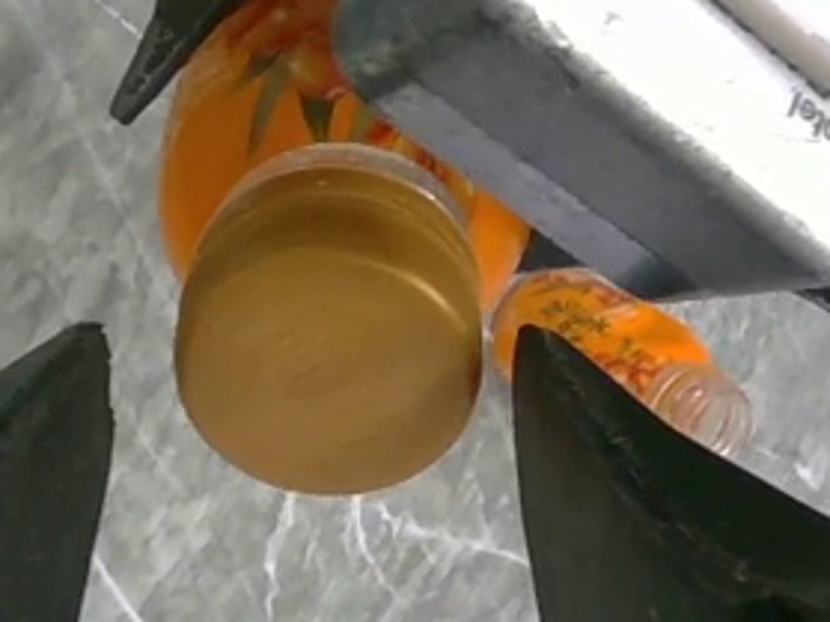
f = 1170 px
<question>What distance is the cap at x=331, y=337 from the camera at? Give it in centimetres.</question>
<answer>approximately 14.4 centimetres</answer>
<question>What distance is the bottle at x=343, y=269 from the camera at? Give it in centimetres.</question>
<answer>approximately 14.0 centimetres</answer>
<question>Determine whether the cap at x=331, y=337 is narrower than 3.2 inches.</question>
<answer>yes</answer>
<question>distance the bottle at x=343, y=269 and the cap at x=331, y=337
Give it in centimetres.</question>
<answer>approximately 1.0 centimetres</answer>
